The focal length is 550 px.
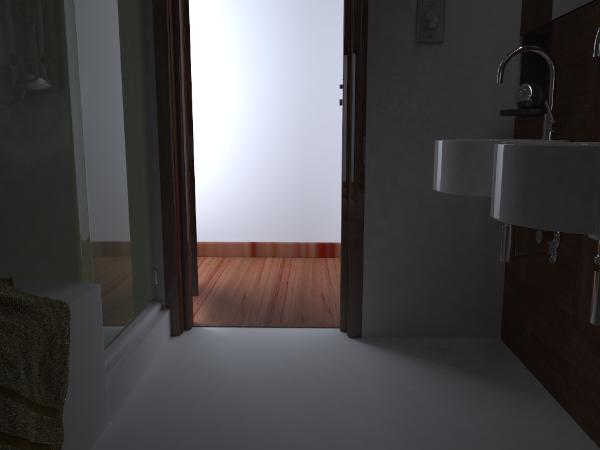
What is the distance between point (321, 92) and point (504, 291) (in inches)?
79.2

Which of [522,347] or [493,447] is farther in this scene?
[522,347]

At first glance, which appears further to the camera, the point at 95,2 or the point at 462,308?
the point at 462,308

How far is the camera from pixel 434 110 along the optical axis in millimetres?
2274

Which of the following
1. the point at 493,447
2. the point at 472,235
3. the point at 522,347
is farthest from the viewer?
the point at 472,235

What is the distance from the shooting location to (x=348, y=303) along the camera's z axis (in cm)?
244

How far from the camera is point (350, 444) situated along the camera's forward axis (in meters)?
1.61

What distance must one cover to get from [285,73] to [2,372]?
3.08 metres

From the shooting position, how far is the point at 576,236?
5.65ft

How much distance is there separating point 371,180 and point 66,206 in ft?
4.01

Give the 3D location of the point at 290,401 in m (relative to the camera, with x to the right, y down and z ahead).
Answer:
(-0.03, 0.59, 1.86)

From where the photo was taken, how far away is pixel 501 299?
2.40 meters

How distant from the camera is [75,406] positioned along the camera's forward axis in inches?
57.9

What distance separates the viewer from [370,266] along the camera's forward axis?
7.84ft

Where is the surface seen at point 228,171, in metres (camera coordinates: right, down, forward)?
(-0.51, -0.38, 3.92)

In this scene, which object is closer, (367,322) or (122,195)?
(122,195)

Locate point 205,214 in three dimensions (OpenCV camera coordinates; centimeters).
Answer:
(-68, -8, 398)

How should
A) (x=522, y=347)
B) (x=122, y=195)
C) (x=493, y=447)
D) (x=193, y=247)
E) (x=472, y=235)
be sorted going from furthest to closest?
(x=193, y=247) → (x=472, y=235) → (x=522, y=347) → (x=122, y=195) → (x=493, y=447)

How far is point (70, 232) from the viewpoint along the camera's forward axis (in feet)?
5.35

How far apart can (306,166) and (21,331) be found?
9.42ft

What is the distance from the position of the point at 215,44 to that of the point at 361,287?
221 cm

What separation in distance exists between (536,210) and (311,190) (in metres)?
2.86

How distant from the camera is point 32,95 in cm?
157
